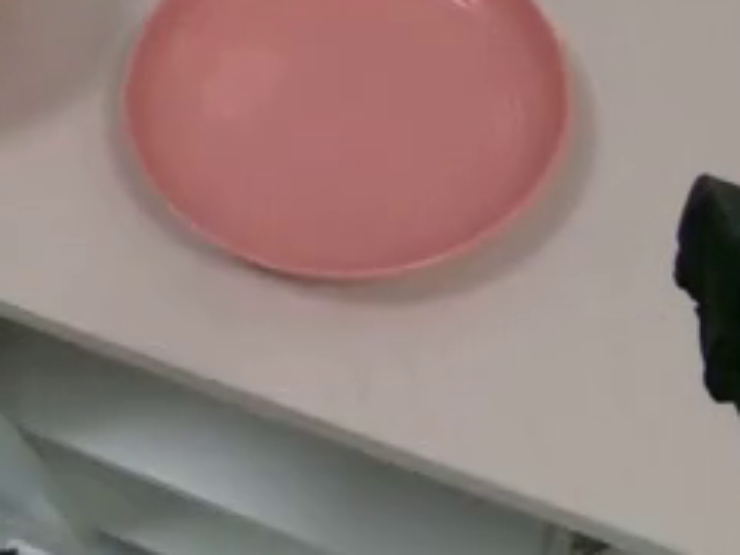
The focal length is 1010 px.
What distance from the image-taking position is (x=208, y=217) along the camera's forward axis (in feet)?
1.233

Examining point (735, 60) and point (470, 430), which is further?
point (735, 60)

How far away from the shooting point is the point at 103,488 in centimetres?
91.7

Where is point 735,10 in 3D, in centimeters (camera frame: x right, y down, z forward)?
(14.9, -11.1, 43.6)

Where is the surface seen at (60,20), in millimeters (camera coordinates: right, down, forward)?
(-138, -114, 426)

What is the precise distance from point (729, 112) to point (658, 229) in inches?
2.49

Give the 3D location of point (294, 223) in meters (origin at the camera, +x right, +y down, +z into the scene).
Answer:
(-0.030, -0.021, 0.384)

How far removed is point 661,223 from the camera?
0.388 m

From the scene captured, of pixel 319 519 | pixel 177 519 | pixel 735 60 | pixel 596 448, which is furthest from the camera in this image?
pixel 177 519

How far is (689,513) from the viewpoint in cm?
33.8

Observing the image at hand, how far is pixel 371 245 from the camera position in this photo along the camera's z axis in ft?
1.245

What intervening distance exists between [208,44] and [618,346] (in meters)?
0.201

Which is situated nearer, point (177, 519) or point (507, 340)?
point (507, 340)

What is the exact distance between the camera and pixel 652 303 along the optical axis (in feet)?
1.221

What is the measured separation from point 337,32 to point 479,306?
0.448 feet

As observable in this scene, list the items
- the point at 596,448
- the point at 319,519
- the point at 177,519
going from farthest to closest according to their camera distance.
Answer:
1. the point at 177,519
2. the point at 319,519
3. the point at 596,448

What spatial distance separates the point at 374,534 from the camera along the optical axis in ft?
2.254

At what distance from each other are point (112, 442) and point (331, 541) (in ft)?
0.553

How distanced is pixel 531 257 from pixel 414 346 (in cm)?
5.7

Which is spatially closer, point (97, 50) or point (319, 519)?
point (97, 50)

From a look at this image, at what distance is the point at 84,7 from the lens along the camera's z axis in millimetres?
430

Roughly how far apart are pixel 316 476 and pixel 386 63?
36.6cm

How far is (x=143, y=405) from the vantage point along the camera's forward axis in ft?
2.358
